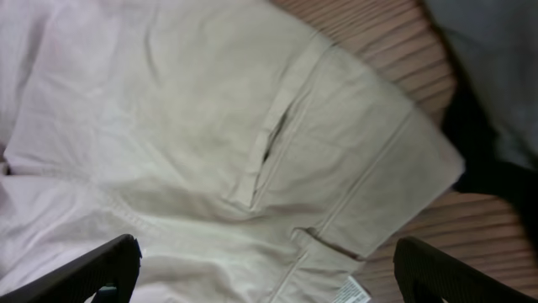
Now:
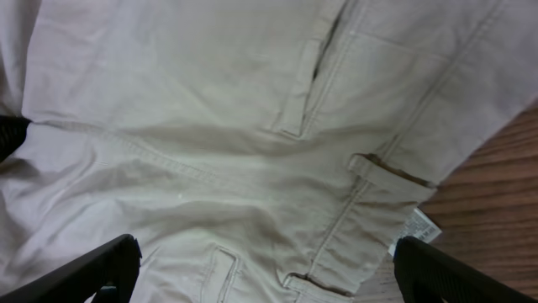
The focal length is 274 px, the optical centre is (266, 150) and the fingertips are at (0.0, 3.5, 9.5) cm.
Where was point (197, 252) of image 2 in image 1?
out of view
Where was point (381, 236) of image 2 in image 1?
[319, 299]
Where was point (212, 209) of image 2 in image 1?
[175, 263]
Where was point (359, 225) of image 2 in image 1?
[300, 289]
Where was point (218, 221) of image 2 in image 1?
[179, 275]
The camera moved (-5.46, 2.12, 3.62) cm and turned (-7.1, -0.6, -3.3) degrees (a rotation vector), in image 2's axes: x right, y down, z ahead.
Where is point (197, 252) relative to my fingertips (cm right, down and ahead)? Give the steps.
In image 1: out of view, so can't triangulate
Depth ≈ 24.0 cm
Right of the camera = (x - centre x) * depth / focal length = (197 - 266) * 24.0 / 274 = -6.0 cm
Down from the camera = (y - centre y) * depth / focal length = (252 - 150) * 24.0 / 274 = 8.9 cm
From the fingertips = (right, down, depth) - fingertips = (-6.0, 8.9, 24.0) - (0.0, 3.5, 9.5) = (-6.0, 5.4, 14.5) cm
Between the fingers? no
